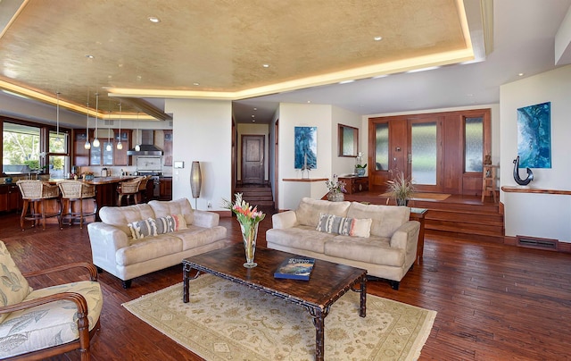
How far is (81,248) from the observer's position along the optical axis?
4.75 m

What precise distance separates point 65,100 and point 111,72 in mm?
3612

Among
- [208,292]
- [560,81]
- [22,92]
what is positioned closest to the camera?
[208,292]

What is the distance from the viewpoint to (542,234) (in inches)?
195

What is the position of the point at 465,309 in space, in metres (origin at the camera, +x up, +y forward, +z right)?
(-1.22, 2.79, 1.71)

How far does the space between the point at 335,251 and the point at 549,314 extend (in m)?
2.03

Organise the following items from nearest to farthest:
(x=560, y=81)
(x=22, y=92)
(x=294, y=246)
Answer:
(x=294, y=246)
(x=560, y=81)
(x=22, y=92)

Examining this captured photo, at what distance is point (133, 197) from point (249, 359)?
8775mm

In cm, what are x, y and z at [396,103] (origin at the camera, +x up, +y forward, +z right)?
(203, 772, 292)

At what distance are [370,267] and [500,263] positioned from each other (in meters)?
2.26

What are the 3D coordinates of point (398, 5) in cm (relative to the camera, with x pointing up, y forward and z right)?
(190, 319, 123)

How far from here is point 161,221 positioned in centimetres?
400

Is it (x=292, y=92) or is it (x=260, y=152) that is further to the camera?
(x=260, y=152)

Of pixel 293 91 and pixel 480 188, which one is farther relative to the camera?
pixel 480 188

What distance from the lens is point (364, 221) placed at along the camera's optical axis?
3.87m

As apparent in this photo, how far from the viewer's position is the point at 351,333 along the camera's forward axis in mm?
2369

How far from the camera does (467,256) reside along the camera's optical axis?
4.43 meters

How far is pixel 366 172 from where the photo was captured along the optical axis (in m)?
9.72

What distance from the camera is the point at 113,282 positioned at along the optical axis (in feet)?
11.1

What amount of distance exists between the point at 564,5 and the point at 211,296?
15.4ft

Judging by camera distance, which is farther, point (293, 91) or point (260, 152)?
point (260, 152)

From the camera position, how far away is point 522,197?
514 centimetres

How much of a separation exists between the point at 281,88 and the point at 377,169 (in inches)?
190
